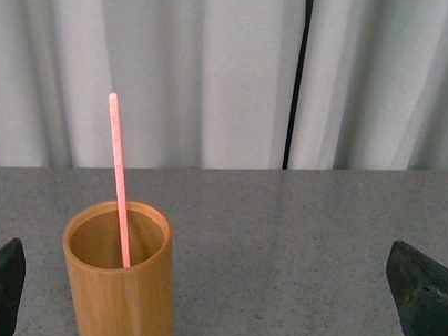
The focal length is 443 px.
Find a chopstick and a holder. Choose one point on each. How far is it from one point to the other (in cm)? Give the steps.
Chopstick: pixel (119, 175), depth: about 34.8 cm
Holder: pixel (119, 298), depth: about 30.8 cm
Difference across the image: about 8.4 cm
Depth difference = 34.8 - 30.8 = 4.0 cm
Total distance = sqrt(difference across the image^2 + depth difference^2) = sqrt(8.4^2 + 4.0^2) = 9.3 cm
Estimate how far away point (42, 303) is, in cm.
43.6
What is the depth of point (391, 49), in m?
0.569
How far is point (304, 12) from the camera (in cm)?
55.0
